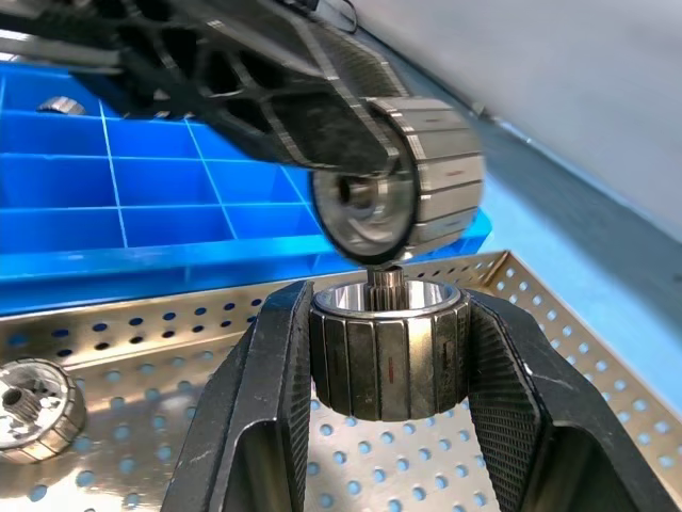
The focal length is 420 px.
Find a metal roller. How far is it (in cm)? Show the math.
Pixel: (399, 216)
Endpoints: (346, 255), (456, 113)
Apparent size = √((456 - 346)² + (255 - 113)²) = 180 px
Real size ≈ 3.8 cm
Distance from the camera = focal length × real size / apparent size = 420 × 3.8 / 180 = 8.9 cm
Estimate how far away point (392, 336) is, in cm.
7.6
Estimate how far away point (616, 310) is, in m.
0.384
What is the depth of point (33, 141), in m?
0.279
